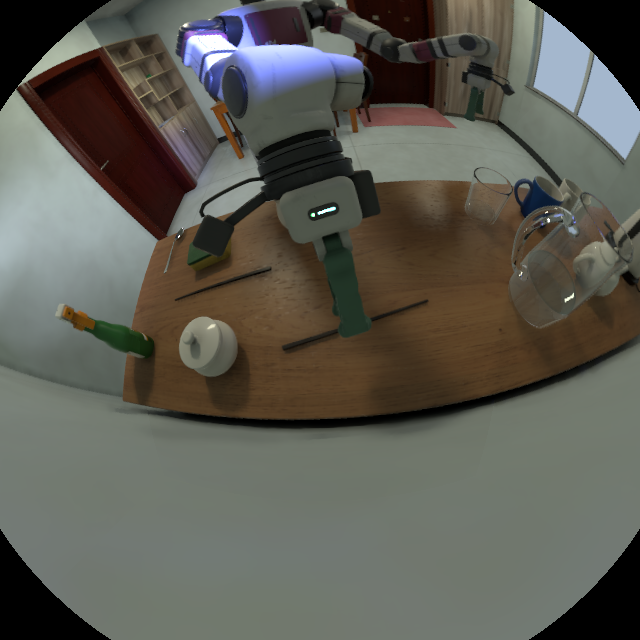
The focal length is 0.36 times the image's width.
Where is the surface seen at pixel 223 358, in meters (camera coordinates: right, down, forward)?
(-0.135, 0.054, 0.301)

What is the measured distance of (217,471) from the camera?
87 millimetres

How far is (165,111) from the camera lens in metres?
1.479

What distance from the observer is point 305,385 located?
1.034 feet

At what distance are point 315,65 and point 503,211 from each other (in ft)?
1.598

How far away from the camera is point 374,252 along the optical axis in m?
0.368

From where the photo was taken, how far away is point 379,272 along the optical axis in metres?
0.353

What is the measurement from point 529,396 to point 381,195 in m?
0.440

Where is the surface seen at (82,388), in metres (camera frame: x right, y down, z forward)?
(-1.468, 0.424, 0.831)

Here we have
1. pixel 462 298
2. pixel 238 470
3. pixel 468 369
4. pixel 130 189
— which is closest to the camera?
pixel 238 470

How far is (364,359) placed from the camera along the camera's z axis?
1.023 ft

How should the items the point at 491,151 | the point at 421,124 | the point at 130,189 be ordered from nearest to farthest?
1. the point at 130,189
2. the point at 491,151
3. the point at 421,124

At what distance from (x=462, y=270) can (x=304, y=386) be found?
0.312 meters

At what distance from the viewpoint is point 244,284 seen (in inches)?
15.66

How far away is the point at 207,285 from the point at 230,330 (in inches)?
6.08

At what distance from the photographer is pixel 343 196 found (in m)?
0.122

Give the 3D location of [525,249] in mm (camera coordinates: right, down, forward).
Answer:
(406, -139, 311)

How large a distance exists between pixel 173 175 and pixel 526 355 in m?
3.032

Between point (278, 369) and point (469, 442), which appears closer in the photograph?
point (469, 442)

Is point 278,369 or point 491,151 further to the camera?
point 491,151

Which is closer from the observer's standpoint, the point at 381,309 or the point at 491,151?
the point at 381,309

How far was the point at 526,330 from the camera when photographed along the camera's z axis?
26.8 cm

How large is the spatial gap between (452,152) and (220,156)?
9.128ft
